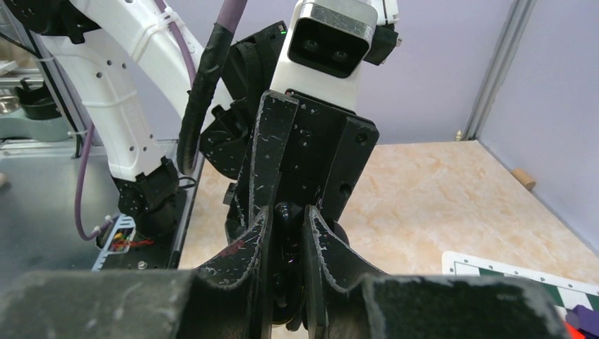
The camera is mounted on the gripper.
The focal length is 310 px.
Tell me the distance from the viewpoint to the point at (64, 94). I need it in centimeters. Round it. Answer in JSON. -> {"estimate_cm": 69}
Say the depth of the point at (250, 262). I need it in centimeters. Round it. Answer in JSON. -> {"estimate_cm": 8}
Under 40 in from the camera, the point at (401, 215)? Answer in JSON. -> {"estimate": true}
